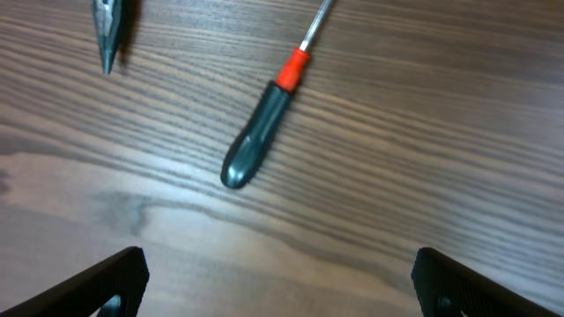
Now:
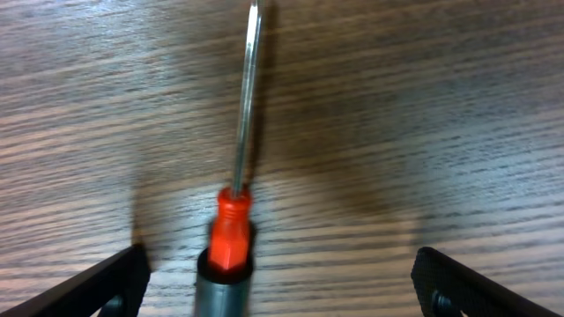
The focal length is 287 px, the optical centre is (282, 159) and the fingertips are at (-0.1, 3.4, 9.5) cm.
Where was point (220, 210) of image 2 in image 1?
[295, 52]
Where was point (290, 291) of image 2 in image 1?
[302, 132]
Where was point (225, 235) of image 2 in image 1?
[292, 67]
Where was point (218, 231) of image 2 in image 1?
[290, 63]
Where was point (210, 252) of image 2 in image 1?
[279, 75]
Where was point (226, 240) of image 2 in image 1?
[291, 70]
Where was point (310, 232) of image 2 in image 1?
[329, 96]
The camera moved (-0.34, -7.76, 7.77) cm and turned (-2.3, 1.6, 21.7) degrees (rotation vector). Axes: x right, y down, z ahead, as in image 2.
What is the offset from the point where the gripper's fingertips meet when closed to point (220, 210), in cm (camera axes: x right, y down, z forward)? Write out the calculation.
Same point in image 1: (295, 52)
Lens distortion: small
Corrected for the turn = (295, 52) rotated by (2.3, -1.6, -21.7) degrees = (244, 43)
Parallax in y = 43 − 210 = -167 px
Pixels from centre = 43 − 159 = -116 px
Depth = (focal length × move down − pixels from centre × move ahead) ÷ parallax = (287 × (-7.76) − (-116) × 7.77) ÷ (-167) = (-2227.12 − (-901.32)) ÷ (-167) = -1325.8 ÷ (-167) = 7.9 cm
Right of the camera = (x − centre x) × depth ÷ focal length = (220 − 282) × 7.9 ÷ 287 = -1.7 cm
Down from the camera = (y − centre y) × depth ÷ focal length = (210 − 159) × 7.9 ÷ 287 = 1.4 cm
Offset = (right, down, depth) − fingertips = (-1.7, 1.4, 7.9) − (-0.1, 3.4, 9.5) = (-1.6, -2.0, -1.6) cm
Would closing now pinch that exact spot? no
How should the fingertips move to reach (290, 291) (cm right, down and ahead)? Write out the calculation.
Same point in image 1: (302, 132)
Lens distortion: small
Corrected for the turn = (302, 132) rotated by (2.3, -1.6, -21.7) degrees = (281, 117)
Parallax in y = 117 − 291 = -174 px
Pixels from centre = 117 − 159 = -42 px
Depth = (focal length × move down − pixels from centre × move ahead) ÷ parallax = (287 × (-7.76) − (-42) × 7.77) ÷ (-174) = (-2227.12 − (-326.34)) ÷ (-174) = -1900.78 ÷ (-174) = 10.9 cm
Right of the camera = (x − centre x) × depth ÷ focal length = (290 − 282) × 10.9 ÷ 287 = 0.3 cm
Down from the camera = (y − centre y) × depth ÷ focal length = (291 − 159) × 10.9 ÷ 287 = 5.0 cm
Offset = (right, down, depth) − fingertips = (0.3, 5.0, 10.9) − (-0.1, 3.4, 9.5) = (0.4, 1.6, 1.4) cm
Would closing now pinch that exact spot? no
